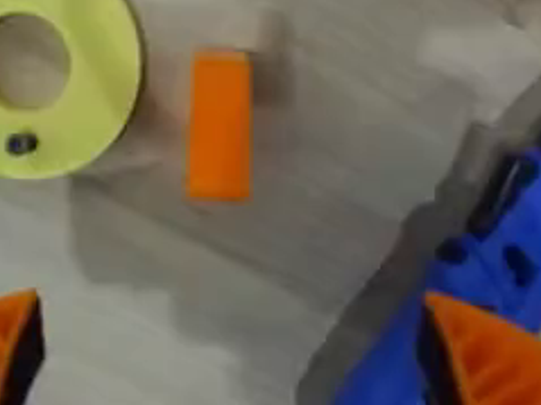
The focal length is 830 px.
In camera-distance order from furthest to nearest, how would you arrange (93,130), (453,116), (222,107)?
(453,116) → (93,130) → (222,107)

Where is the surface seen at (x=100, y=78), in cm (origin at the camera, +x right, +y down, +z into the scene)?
(-6.5, -4.7, 31.5)

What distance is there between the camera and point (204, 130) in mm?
267

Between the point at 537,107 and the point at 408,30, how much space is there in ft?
0.207

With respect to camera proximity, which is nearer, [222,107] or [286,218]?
[222,107]

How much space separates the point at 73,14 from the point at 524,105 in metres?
0.183

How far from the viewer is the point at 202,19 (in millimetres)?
329

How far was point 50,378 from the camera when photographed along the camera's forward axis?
0.361 meters

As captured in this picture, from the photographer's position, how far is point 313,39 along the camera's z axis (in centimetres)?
33.5

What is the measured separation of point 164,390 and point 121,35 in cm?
15.8

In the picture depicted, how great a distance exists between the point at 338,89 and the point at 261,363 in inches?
4.91

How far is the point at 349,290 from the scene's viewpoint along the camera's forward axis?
1.192 ft

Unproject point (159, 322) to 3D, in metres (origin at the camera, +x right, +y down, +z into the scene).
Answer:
(-0.049, 0.053, 0.359)

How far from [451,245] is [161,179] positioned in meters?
0.120

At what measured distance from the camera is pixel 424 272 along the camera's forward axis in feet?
1.195

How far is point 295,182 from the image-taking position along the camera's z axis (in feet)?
1.144

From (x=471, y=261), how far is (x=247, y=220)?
92 mm

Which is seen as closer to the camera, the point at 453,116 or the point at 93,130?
the point at 93,130

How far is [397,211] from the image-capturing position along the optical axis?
1.169 ft

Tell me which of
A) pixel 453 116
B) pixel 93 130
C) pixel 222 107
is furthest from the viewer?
pixel 453 116

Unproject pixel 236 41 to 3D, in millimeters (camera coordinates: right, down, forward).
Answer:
(-14, -63, 333)

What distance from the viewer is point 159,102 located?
0.335 meters

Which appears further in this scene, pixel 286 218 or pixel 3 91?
pixel 286 218
